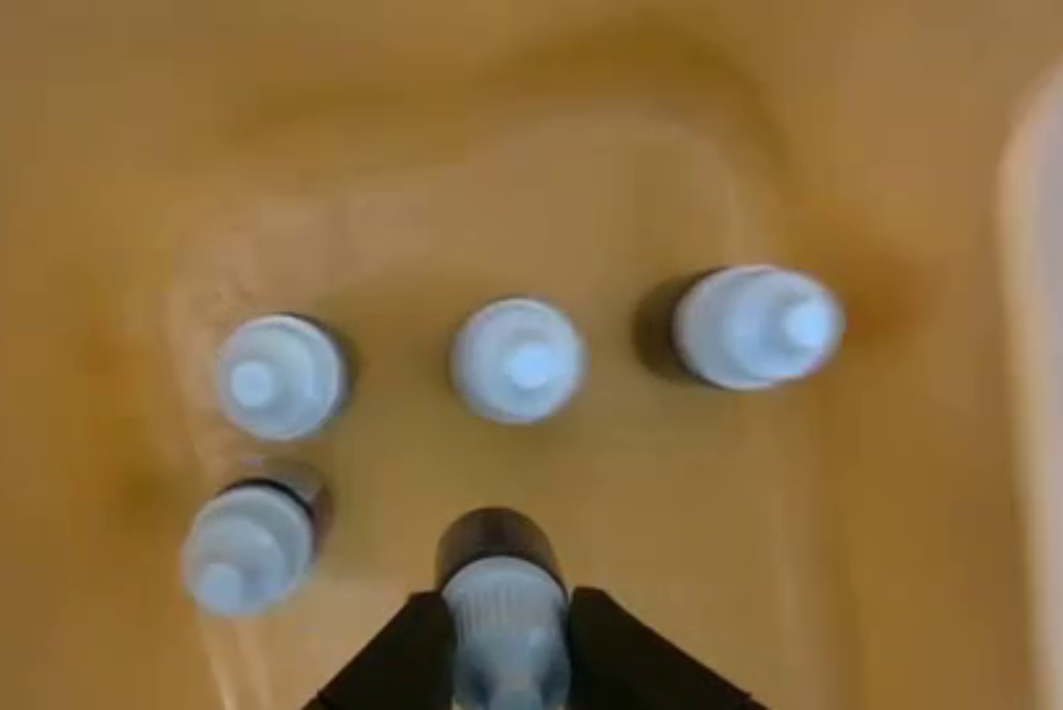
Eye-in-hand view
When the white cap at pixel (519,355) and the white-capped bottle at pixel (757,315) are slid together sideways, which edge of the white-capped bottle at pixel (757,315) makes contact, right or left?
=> left
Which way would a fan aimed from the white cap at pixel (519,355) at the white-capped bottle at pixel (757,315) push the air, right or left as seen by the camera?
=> right
